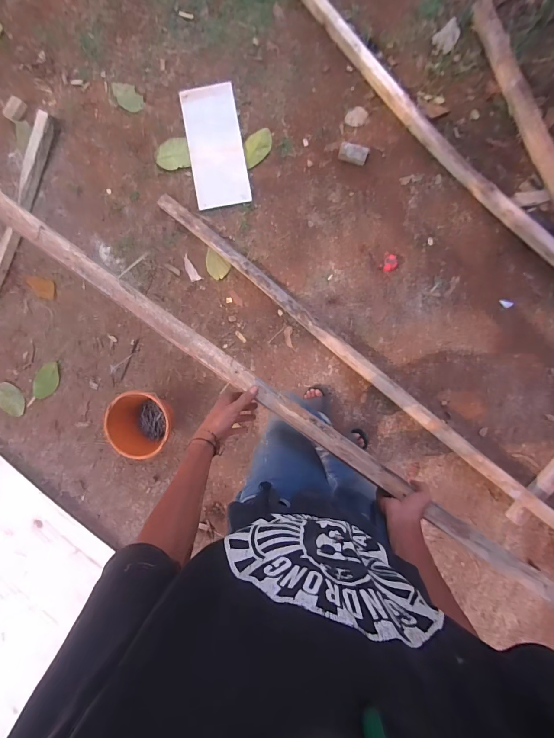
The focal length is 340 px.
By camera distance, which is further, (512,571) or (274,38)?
(274,38)

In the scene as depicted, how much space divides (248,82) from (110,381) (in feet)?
4.498

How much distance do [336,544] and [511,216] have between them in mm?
1456

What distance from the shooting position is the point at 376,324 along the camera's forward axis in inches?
53.13

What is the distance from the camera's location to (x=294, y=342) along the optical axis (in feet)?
4.545

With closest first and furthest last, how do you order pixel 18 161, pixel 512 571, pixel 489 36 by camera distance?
pixel 512 571 < pixel 489 36 < pixel 18 161

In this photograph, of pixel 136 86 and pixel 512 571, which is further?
pixel 136 86

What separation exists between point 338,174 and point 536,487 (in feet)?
4.660

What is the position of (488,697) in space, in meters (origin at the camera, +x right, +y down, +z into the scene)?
(0.144, 0.223, 0.230)

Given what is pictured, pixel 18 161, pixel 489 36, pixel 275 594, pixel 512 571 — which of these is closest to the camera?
pixel 275 594

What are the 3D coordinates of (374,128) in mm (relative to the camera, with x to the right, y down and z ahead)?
(388, -963, 1352)

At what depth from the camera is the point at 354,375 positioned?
136.2 cm

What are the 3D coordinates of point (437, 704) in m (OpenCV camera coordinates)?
(0.103, 0.216, 0.218)

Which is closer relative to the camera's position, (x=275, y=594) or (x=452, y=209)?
(x=275, y=594)

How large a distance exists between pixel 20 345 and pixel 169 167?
99.1cm

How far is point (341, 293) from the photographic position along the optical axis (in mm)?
1364

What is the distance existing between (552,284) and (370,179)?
805 millimetres

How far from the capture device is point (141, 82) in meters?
1.404

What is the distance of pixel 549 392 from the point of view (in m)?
1.288

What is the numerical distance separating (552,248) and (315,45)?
1.222 meters

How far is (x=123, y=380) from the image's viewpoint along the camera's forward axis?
1.450m

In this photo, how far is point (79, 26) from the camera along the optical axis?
1412mm

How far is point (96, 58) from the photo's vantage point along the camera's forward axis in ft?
4.644
